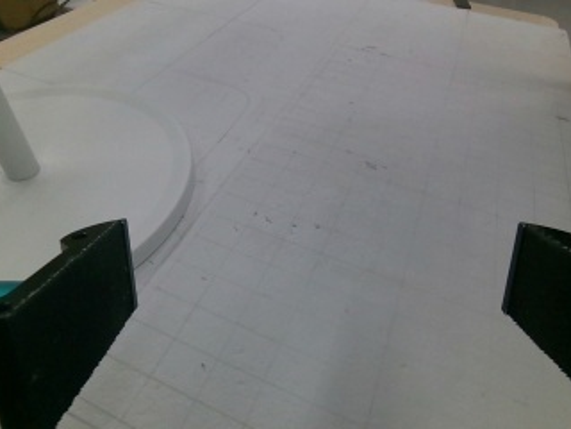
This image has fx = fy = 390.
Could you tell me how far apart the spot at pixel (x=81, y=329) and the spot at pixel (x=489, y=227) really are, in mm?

I get 246 millimeters.

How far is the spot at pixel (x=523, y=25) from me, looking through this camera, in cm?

The camera is 50.5 centimeters from the spot at pixel (x=523, y=25).

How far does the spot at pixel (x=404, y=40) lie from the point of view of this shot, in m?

The camera is 0.448 meters from the spot at pixel (x=404, y=40).

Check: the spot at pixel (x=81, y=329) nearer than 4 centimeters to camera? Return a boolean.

False

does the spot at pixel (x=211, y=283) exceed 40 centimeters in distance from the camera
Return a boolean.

False

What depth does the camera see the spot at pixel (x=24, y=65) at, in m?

That's 0.355 meters.

